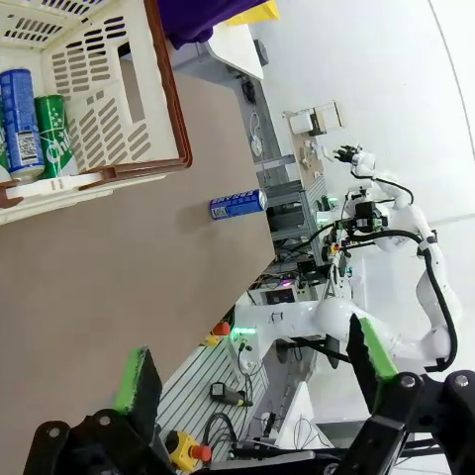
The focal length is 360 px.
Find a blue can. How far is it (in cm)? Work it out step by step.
Location: (248, 202)
Endpoints: (209, 210), (266, 198)
Apparent size = √((266 - 209)² + (210 - 198)²) = 58 px
True size ≈ 13.6 cm
Depth = focal length · true size / apparent size = 360 · 13.6 / 58 = 84.4 cm
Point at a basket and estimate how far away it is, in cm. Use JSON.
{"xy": [70, 42], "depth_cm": 40.5}
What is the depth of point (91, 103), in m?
0.42
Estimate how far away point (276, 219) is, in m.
3.01
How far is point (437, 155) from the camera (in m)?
3.66
